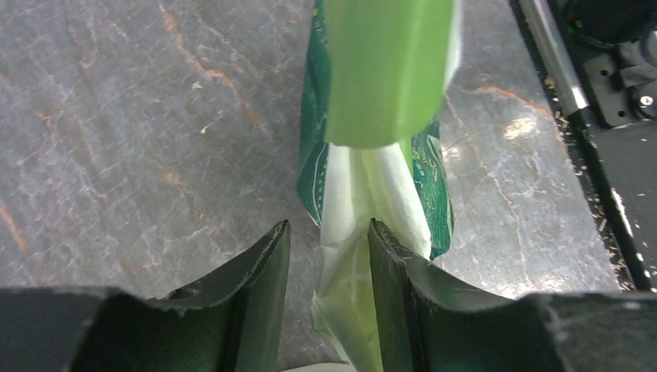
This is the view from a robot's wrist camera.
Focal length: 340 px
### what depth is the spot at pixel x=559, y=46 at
31.4 cm

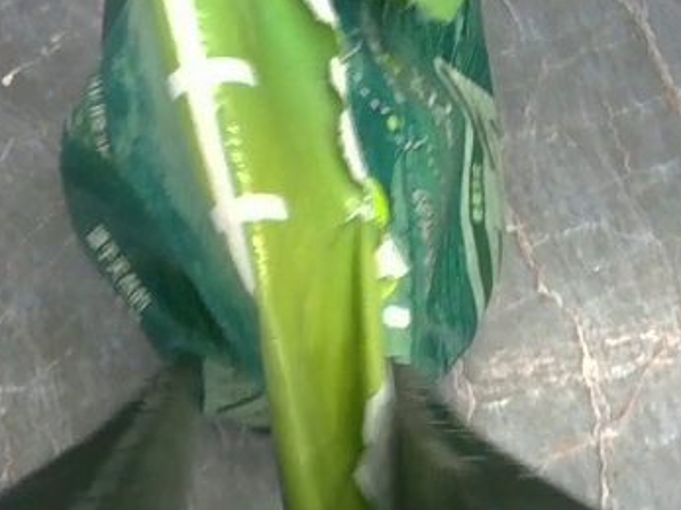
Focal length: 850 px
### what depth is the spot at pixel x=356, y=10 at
16.9 cm

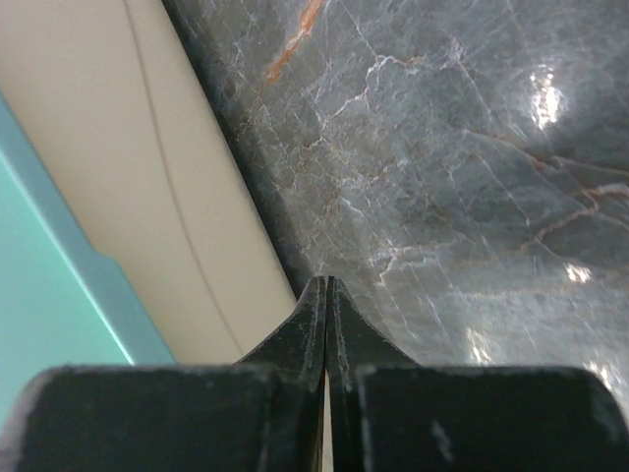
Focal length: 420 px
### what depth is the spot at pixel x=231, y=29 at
17.5 cm

